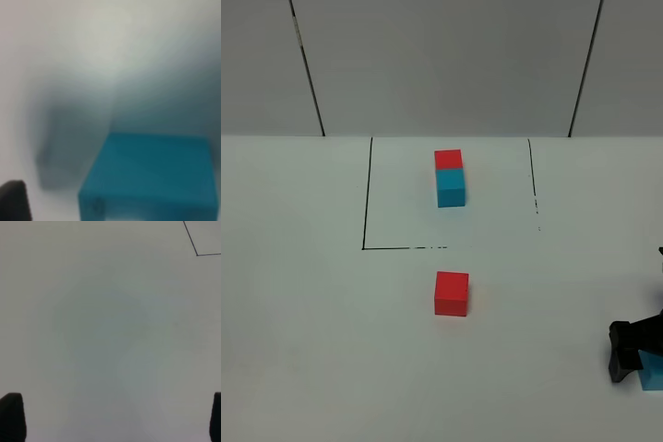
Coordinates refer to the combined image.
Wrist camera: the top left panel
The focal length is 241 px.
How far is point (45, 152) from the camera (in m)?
0.136
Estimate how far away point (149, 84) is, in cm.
11.5
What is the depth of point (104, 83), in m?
0.117
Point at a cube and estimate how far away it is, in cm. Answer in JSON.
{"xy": [152, 169], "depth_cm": 10.1}
